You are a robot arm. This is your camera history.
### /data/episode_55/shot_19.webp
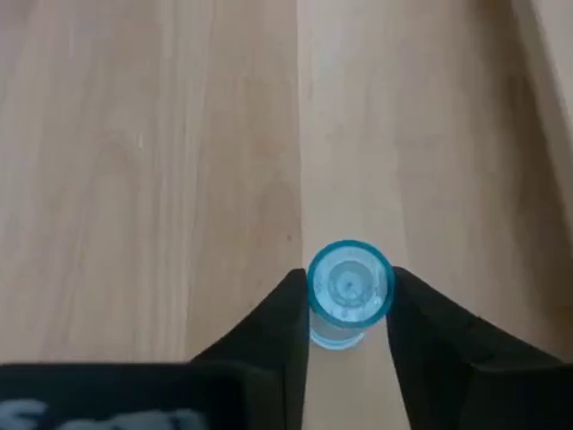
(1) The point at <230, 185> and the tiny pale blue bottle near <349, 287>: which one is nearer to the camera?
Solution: The tiny pale blue bottle near <349, 287> is in front.
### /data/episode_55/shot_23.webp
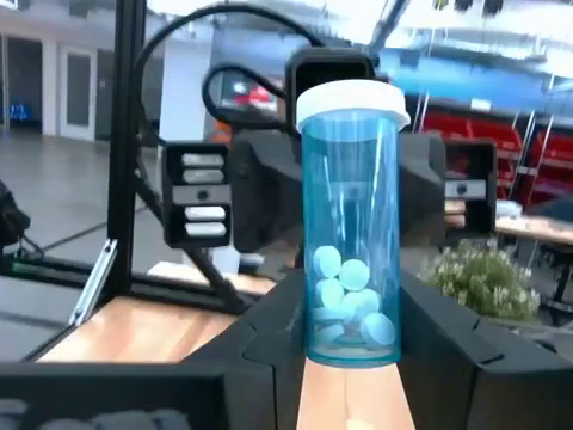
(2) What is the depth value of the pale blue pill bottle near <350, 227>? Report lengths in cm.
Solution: Roughly 8.3 cm from the viewpoint.
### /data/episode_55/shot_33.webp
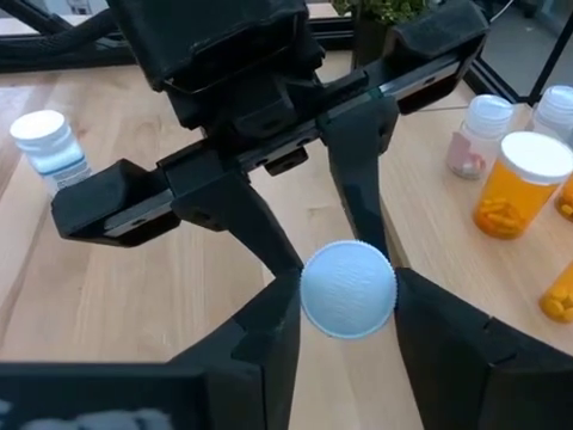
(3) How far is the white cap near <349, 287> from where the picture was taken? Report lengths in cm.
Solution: About 10.3 cm from the camera.
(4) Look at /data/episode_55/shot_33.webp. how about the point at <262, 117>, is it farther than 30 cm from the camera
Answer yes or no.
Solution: No.
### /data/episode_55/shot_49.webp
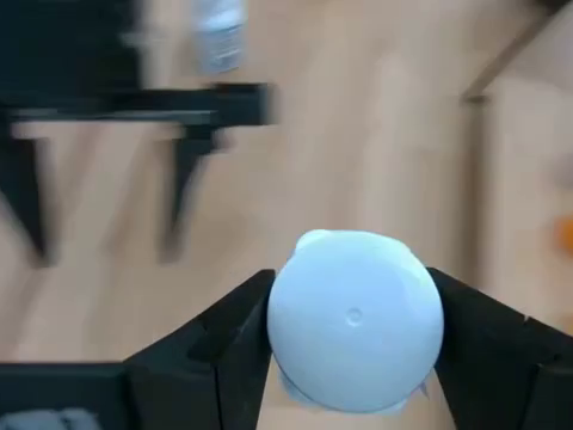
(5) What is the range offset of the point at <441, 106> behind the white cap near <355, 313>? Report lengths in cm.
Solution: About 30.5 cm.
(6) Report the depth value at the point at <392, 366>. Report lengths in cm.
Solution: Estimated at 7.9 cm.
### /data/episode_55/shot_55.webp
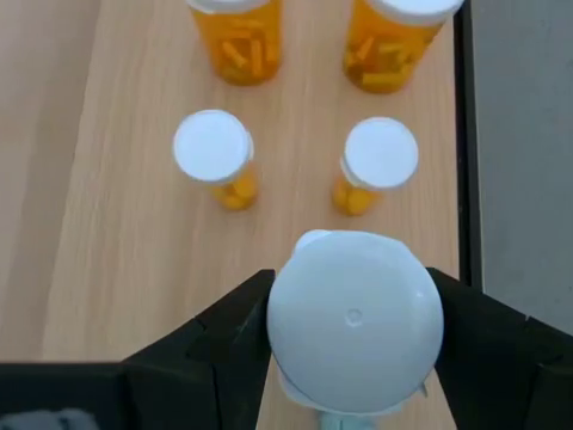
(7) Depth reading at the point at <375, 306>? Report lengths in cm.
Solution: Close to 7.9 cm.
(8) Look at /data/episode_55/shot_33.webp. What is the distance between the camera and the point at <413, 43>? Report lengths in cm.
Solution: 14.2 cm, roughly.
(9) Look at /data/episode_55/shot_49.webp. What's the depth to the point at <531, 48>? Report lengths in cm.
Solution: About 42.3 cm from the camera.
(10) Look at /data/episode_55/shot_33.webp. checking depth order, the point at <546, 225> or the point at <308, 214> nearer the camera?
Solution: The point at <546, 225> is nearer the lens.
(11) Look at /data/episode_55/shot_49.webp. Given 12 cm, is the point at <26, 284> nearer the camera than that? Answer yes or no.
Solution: No.
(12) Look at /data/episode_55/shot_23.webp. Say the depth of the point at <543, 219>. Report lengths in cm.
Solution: Close to 262.2 cm.
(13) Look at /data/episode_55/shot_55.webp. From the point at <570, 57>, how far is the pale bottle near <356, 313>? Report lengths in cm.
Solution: I'd say 131.6 cm.
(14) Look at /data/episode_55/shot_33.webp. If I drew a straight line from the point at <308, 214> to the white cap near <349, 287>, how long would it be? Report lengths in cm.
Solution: Approximately 25.2 cm.
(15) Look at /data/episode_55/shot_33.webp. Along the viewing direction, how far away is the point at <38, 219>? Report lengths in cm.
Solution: Roughly 35.6 cm from the viewpoint.
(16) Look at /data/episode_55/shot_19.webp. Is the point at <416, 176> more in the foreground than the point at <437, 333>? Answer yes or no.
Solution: No.
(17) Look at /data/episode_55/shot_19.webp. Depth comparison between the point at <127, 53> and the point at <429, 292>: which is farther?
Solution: The farther one is the point at <127, 53>.
